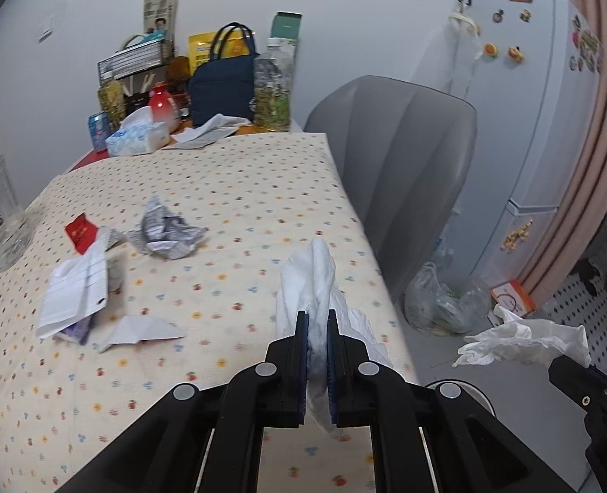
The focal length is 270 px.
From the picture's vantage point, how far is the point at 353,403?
0.07 m

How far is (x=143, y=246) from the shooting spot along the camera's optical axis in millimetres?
241

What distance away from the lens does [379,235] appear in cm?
67.8

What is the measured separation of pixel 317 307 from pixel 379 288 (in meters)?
0.14

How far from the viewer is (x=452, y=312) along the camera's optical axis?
867mm

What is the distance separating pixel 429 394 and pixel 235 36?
2.819 ft

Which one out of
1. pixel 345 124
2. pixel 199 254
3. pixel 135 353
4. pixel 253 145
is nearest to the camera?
pixel 135 353

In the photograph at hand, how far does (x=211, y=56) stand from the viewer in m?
0.52

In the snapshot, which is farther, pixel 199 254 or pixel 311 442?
pixel 199 254

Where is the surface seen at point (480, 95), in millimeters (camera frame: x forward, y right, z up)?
(733, 680, 594)

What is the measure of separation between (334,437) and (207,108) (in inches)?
27.29

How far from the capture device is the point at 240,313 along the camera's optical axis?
21.0 cm

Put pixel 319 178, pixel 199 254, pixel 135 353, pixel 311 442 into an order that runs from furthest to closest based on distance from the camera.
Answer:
1. pixel 319 178
2. pixel 199 254
3. pixel 135 353
4. pixel 311 442

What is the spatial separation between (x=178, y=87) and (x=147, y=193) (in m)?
0.62

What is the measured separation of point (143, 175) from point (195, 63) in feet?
1.55

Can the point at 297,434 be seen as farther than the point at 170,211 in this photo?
No

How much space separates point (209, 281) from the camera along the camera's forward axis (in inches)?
9.24

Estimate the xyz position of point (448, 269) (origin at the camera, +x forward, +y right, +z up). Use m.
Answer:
(1.062, 0.653, -0.101)

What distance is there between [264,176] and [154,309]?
260mm

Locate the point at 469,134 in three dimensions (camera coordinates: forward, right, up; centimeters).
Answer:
(41.8, 32.8, 22.7)

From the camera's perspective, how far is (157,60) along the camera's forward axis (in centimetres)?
59.4

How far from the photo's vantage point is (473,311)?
2.693ft
